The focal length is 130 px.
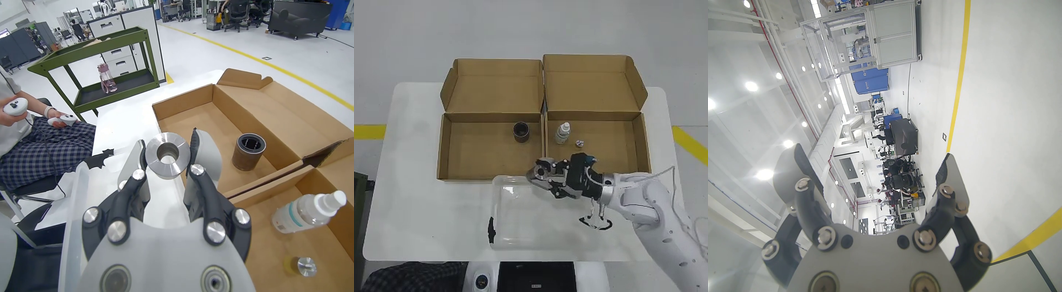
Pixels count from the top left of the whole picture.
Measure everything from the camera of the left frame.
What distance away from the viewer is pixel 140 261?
49 millimetres

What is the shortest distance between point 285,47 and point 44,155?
355.0 centimetres

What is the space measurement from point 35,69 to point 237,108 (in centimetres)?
105.1

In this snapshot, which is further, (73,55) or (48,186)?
(73,55)

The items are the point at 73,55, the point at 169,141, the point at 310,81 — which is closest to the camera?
the point at 169,141

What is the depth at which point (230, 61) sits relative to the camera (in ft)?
6.804

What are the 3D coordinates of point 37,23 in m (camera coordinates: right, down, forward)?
(-4.648, -4.124, 3.988)

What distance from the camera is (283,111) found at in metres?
0.374

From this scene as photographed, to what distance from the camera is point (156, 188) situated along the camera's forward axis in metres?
0.308

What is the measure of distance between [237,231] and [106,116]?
59.0 centimetres

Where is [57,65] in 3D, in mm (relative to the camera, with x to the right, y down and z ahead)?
(-649, -432, 715)

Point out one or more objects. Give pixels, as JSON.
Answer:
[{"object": "metal ring", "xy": [177, 163]}]

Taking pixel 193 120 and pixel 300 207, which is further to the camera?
pixel 193 120

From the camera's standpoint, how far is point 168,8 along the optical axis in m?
4.516

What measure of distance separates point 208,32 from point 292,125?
4.395m

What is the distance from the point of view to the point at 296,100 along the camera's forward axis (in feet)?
1.302

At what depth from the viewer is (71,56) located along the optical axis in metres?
0.708

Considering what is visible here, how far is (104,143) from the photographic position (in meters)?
0.445
